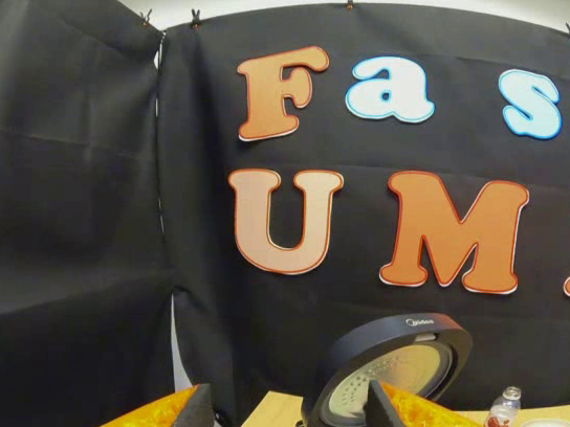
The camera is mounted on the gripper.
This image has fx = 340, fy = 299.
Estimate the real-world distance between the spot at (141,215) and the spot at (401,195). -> ~696 millimetres
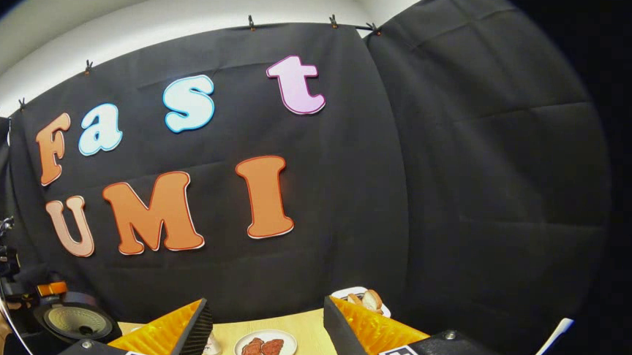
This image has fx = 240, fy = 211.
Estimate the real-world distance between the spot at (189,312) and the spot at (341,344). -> ~91 millimetres
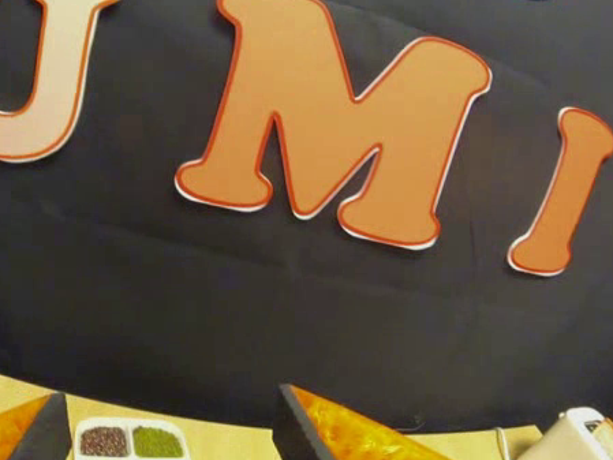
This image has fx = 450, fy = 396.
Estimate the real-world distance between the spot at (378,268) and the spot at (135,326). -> ~361 millimetres
